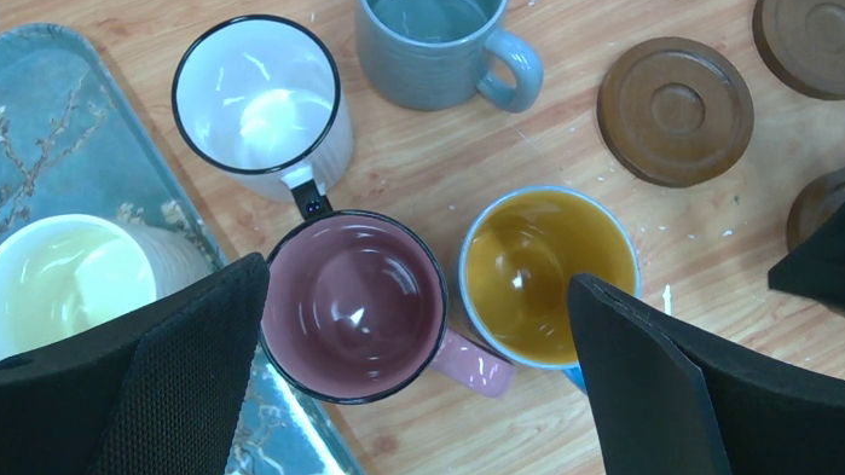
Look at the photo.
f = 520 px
Relative to the gripper's fingertips, the closer of the cream cup at (59,279) and the pink cup at (353,305) is the pink cup.
Carrying the cream cup at (59,279) to the white dark-rimmed cup at (260,97) means a horizontal move to the right in the frame.
Vertical direction of the white dark-rimmed cup at (260,97) from the pink cup at (353,305) in the frame: up
